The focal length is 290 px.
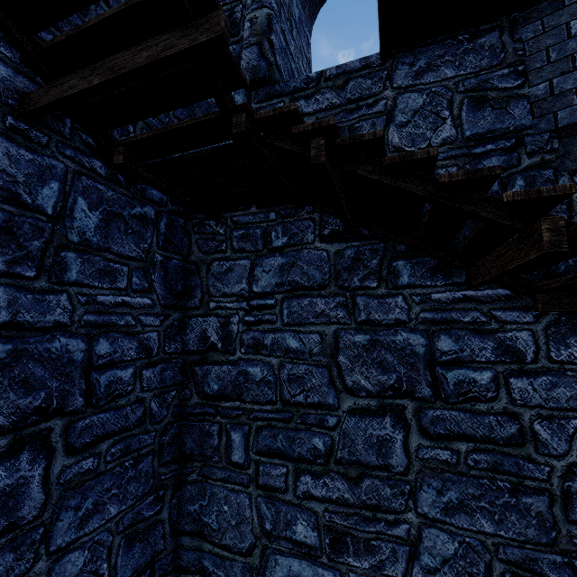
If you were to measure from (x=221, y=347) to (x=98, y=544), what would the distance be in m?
2.41

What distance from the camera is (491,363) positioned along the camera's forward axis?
3.06 m

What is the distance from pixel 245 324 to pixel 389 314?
1.94 metres

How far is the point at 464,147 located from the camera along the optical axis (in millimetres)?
3383

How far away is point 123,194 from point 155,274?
42.3 inches

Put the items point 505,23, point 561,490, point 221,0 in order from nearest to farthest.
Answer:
point 561,490 < point 505,23 < point 221,0

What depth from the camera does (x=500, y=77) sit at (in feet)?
10.9

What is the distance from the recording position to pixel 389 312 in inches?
136

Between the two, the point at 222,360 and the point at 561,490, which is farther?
the point at 222,360

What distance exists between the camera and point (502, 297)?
3096 millimetres

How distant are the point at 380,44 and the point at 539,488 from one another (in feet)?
17.2

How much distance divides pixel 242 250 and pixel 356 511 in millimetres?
3587

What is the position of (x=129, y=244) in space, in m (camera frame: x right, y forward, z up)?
(-1.99, 3.61, 0.55)

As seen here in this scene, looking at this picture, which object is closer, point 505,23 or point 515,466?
point 515,466

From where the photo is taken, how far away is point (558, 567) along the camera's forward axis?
271cm

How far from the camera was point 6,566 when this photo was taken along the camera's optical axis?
7.69 ft

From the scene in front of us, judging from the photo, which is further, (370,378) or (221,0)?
(221,0)

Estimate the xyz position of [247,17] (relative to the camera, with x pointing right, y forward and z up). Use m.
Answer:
(-0.62, 4.37, 4.10)

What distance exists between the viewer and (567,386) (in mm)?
2834

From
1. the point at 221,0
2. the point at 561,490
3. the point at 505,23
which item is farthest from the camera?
the point at 221,0

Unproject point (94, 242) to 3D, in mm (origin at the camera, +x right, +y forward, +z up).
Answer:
(-2139, 3176, 511)

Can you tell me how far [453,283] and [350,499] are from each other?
9.11 ft

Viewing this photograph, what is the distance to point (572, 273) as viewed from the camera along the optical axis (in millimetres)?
2916
